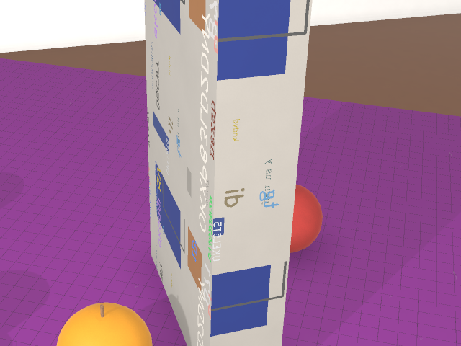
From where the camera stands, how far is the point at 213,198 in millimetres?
470

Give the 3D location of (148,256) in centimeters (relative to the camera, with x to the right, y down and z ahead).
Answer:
(-8.0, 8.1, 71.7)

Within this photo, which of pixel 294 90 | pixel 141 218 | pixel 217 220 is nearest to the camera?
pixel 294 90

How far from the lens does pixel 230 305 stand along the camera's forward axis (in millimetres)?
519

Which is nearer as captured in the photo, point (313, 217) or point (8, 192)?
point (313, 217)

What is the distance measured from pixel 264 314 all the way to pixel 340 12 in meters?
3.420

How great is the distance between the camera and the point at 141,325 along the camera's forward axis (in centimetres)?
55.0

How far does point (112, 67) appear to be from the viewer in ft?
10.464

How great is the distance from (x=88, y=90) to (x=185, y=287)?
0.541 m

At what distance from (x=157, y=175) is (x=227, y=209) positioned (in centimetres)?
17.1

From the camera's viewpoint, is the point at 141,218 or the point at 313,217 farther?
the point at 141,218

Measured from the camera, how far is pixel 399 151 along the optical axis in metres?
0.925

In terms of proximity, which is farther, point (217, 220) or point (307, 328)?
point (307, 328)

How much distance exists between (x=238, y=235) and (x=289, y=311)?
0.613 feet

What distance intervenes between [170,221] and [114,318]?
103mm

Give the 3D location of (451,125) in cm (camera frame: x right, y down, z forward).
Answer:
(29.9, -6.5, 99.6)

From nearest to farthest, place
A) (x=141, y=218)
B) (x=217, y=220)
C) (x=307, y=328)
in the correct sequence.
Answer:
1. (x=217, y=220)
2. (x=307, y=328)
3. (x=141, y=218)

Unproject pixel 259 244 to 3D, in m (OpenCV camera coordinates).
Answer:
(0.020, 0.048, 0.500)

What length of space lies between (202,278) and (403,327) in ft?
0.695

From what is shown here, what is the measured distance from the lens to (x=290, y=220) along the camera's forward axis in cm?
49.9

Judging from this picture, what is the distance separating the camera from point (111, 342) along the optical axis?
525 mm

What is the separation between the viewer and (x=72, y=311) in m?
0.644

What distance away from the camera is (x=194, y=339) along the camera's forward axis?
0.581 m
